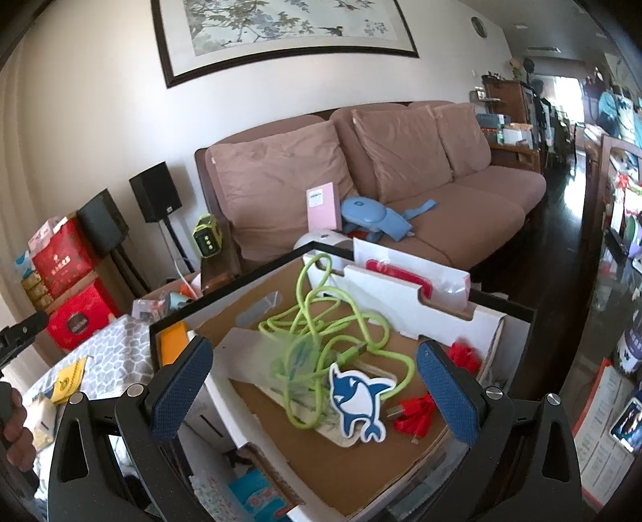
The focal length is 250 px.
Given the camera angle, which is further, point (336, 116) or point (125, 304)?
point (336, 116)

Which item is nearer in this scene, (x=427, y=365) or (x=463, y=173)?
(x=427, y=365)

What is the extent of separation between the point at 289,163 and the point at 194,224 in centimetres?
56.7

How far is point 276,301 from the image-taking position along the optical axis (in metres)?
0.311

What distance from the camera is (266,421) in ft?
0.613

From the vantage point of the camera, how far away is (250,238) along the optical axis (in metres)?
0.856

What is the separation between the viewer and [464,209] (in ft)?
2.792

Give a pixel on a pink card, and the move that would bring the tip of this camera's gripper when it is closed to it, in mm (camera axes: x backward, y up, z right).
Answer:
(323,204), offset (-704, 250, 27)

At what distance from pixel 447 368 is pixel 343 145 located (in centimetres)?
113.0

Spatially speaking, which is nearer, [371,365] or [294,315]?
[371,365]

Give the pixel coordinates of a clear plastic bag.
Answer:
[280, 353]

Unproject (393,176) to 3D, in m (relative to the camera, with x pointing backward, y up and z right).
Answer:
(-1.059, 0.422, 0.368)

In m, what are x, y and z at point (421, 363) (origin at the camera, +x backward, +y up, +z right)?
(-0.098, -0.043, 0.048)

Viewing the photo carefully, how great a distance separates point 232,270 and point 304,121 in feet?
2.688

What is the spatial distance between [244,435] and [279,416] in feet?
0.234

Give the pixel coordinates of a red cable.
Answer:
[417, 409]

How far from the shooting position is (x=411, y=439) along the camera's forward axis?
5.36 inches

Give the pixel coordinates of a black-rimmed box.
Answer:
(501, 307)

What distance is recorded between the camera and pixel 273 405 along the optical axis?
0.201 metres

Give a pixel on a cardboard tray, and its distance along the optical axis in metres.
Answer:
(361,461), 0.133 metres

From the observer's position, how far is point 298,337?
232 mm

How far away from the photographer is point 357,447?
0.144 m

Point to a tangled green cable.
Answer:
[321,325]
